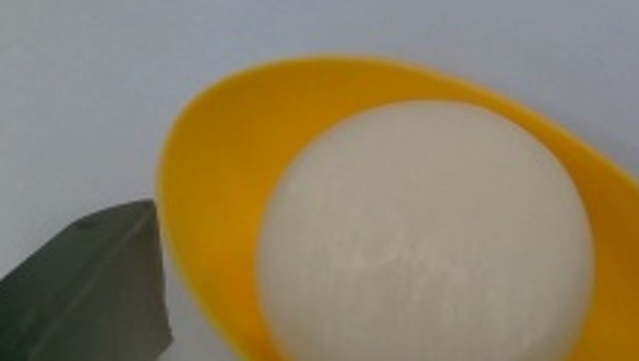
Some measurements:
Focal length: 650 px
Prompt: Would the point at 483,102 be more than 3 inches from the camera in this shot?
Response: Yes

Prompt: whats closer to the camera the point at 412,356 or the point at 383,87
Response: The point at 412,356

Prompt: What is the distance between the camera and the point at 554,164, in inches?
Response: 5.0 inches

Prompt: What's the camera-distance offset of the point at 7,13 beyond the point at 412,285, in inches?
Response: 6.0 inches

Prompt: What is the distance between the camera and the point at 241,270, in inches?
Response: 5.8 inches

Prompt: Taking depth into account, what's the distance between the point at 383,87 and the point at 412,356, in inches?
Response: 2.6 inches

